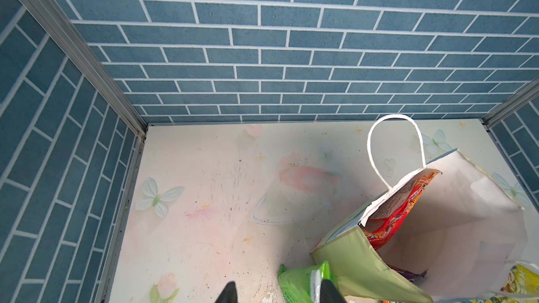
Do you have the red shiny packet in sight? yep
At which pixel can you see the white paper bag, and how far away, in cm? 463,210, 33 centimeters
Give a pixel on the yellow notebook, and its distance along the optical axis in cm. I don't see the yellow notebook anywhere in the frame.
